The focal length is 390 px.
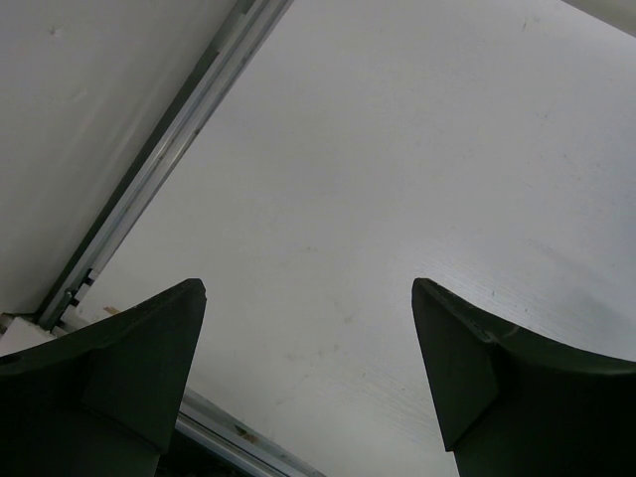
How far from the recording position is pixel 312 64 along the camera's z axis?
51.7 centimetres

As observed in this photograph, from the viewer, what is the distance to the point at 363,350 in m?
0.452

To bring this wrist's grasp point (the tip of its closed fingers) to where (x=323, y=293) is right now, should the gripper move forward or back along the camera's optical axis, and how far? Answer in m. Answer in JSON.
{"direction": "forward", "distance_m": 0.314}

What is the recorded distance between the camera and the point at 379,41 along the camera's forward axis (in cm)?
52.5

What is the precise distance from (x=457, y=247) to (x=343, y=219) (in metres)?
0.144

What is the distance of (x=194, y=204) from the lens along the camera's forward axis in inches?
18.90

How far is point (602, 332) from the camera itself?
0.460 meters

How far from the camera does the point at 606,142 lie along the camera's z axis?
50.5cm

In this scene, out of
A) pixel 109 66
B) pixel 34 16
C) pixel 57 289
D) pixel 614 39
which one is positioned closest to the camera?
pixel 34 16

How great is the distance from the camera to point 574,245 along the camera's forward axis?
1.572 ft

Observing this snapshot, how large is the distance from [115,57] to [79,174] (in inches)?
5.62

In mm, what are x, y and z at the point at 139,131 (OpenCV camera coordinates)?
(-243, -151, 518)

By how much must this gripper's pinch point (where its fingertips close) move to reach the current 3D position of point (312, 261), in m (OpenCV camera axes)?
(-0.004, 0.005, 0.320)

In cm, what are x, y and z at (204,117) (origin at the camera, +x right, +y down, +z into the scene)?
(-15.2, -16.4, 50.4)

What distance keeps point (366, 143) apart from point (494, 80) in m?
0.198

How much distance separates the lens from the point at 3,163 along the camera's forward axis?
368mm

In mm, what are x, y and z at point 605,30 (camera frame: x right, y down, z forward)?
(396, -297, 536)

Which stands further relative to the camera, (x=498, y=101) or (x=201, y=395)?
(x=498, y=101)

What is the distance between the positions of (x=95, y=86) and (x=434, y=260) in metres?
0.432

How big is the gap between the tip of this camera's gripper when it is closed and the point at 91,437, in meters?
0.086

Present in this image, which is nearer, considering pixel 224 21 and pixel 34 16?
pixel 34 16

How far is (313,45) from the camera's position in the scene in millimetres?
522

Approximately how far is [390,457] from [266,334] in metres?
0.195

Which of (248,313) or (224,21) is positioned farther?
(224,21)

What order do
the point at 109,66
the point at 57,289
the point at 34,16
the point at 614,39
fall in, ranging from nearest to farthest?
the point at 34,16, the point at 109,66, the point at 57,289, the point at 614,39

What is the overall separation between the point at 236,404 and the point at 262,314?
105mm

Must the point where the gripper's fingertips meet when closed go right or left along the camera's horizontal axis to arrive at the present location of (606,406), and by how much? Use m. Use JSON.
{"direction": "right", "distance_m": 0.044}
